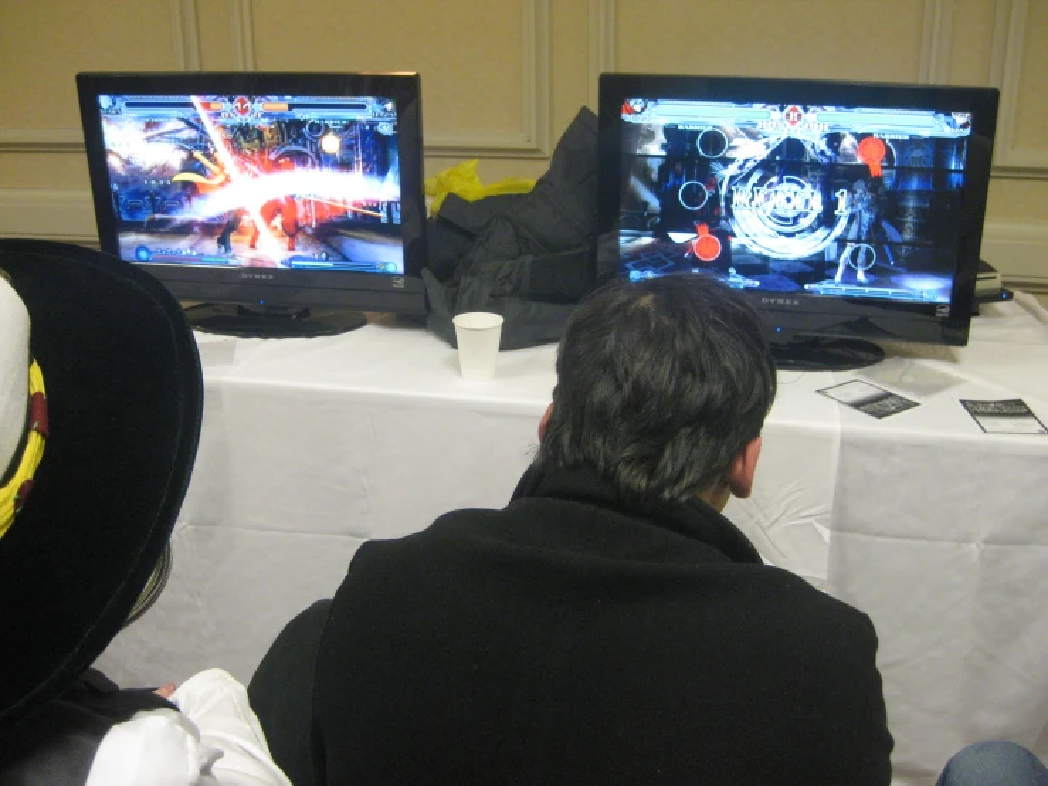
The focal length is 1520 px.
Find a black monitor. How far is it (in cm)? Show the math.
Position in the image: (804, 202)
Endpoints: (600, 153), (980, 241)
Span in the image = √((980 − 600)² + (241 − 153)²) = 390 px
Physical span ≈ 55.6 cm
Distance = focal length × physical span ÷ span in the image = 1520 × 55.6 ÷ 390 = 216.7 cm
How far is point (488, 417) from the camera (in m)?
2.12
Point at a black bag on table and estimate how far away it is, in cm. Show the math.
Position in the image: (519, 247)
Endpoints: (443, 338), (596, 117)
Span in the image = √((596 − 443)² + (338 − 117)²) = 269 px
Physical span ≈ 40.8 cm
Distance = focal length × physical span ÷ span in the image = 1520 × 40.8 ÷ 269 = 230.5 cm
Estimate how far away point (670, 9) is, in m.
2.95
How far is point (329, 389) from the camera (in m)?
2.15
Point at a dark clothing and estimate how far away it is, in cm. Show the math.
Position in the image: (594, 653)
Endpoints: (322, 640), (875, 670)
Span in the image = √((875 − 322)² + (670 − 640)²) = 554 px
Physical span ≈ 52.3 cm
Distance = focal length × physical span ÷ span in the image = 1520 × 52.3 ÷ 554 = 143.5 cm
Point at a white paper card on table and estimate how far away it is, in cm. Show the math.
Position in the image: (870, 399)
Endpoints: (820, 390), (918, 406)
Span in the image = √((918 − 820)² + (406 − 390)²) = 99 px
Physical span ≈ 13.7 cm
Distance = focal length × physical span ÷ span in the image = 1520 × 13.7 ÷ 99 = 210.3 cm
